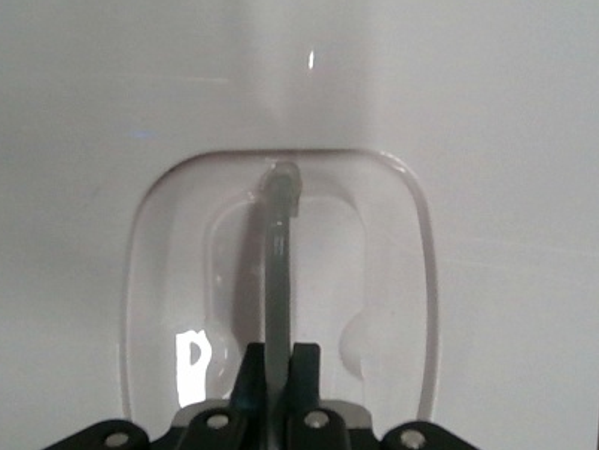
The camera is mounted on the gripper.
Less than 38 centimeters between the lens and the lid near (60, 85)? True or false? true
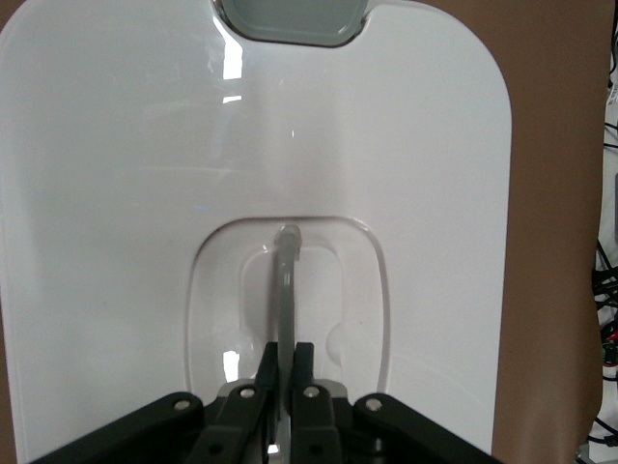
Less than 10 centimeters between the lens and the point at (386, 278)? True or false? false
